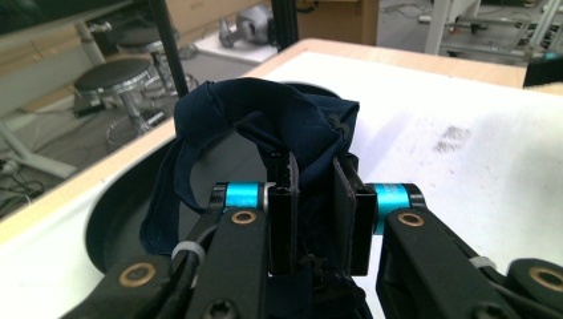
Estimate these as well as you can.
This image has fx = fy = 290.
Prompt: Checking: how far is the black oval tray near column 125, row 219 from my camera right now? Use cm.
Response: 27.4

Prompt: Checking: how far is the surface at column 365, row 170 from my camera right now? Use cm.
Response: 28.7

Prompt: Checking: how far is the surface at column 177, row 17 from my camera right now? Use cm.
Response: 249.7

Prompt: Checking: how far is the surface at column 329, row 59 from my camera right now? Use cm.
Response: 53.2

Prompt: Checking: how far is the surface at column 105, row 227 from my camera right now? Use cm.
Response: 25.5

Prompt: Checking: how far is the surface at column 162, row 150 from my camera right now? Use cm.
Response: 30.6

